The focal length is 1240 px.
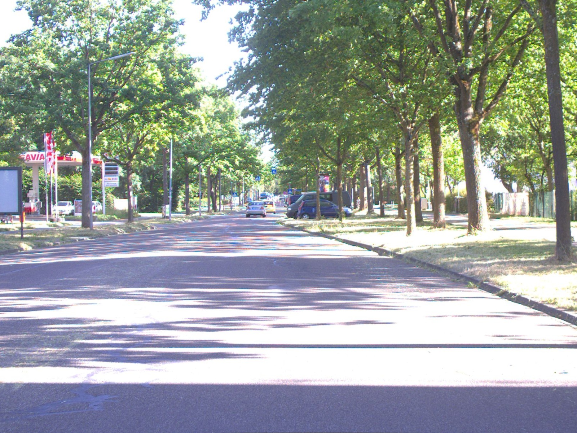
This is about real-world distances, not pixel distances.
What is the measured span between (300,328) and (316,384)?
4.22m

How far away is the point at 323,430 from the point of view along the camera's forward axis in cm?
800

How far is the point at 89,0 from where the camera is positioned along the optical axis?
61746 mm

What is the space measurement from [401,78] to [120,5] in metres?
24.0

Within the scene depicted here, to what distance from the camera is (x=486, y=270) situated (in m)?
23.2

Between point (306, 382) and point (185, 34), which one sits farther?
point (185, 34)

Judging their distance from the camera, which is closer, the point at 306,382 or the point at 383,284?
the point at 306,382

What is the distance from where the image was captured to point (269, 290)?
20.1m

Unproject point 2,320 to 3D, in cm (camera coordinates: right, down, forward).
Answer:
(-354, 128, 1534)

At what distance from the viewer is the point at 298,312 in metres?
16.3

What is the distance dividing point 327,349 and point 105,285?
935 cm

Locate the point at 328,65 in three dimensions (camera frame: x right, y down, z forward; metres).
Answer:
(1.25, -4.70, 38.56)

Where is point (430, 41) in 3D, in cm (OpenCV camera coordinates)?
(439, -539, 3824)

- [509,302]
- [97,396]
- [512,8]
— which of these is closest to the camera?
[97,396]

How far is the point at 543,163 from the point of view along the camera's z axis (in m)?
71.2

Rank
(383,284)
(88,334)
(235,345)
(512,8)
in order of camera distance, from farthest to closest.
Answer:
(512,8)
(383,284)
(88,334)
(235,345)

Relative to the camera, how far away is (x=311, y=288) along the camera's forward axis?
803 inches

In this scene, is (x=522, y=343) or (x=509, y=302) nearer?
(x=522, y=343)

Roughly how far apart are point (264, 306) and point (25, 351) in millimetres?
5542

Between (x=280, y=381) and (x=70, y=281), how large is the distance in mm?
12815

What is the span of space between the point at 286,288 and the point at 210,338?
7027mm

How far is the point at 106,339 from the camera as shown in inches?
521

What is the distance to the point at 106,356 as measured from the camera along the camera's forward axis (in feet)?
38.7
